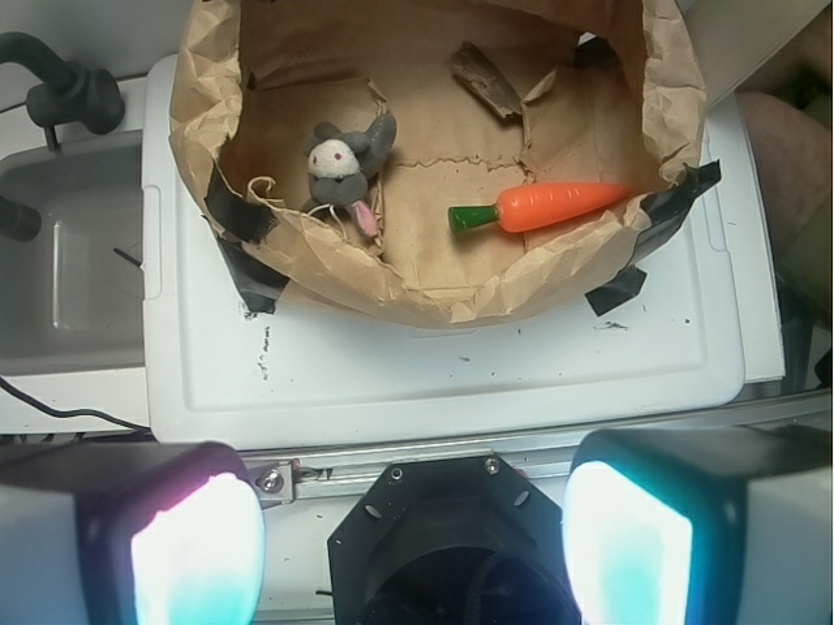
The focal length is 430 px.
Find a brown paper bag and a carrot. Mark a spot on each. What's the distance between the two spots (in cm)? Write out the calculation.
Brown paper bag: pixel (267, 70), depth ≈ 29.0 cm
Carrot: pixel (540, 205), depth ≈ 27.2 cm
Difference in the image plane ≈ 20.7 cm
Depth difference = 29.0 - 27.2 = 1.8 cm
Straight-line distance = √(difference in the image plane² + depth difference²) = √(20.7² + 1.8²) = 20.8 cm
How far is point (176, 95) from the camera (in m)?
0.198
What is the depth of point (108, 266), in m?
0.312
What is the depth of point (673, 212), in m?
0.175
